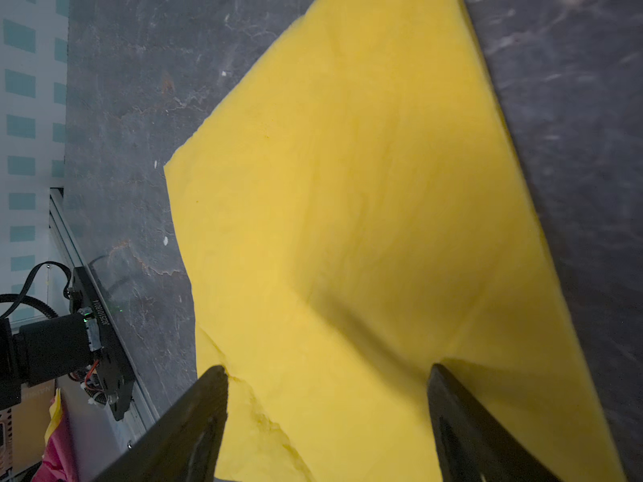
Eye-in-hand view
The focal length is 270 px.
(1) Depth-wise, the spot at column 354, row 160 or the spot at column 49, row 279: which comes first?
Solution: The spot at column 354, row 160
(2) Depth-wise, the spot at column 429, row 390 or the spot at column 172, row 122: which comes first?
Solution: The spot at column 429, row 390
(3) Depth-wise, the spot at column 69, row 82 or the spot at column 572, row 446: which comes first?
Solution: The spot at column 572, row 446
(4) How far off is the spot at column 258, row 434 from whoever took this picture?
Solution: 15.9 cm
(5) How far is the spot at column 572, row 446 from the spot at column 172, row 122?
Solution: 25.8 cm
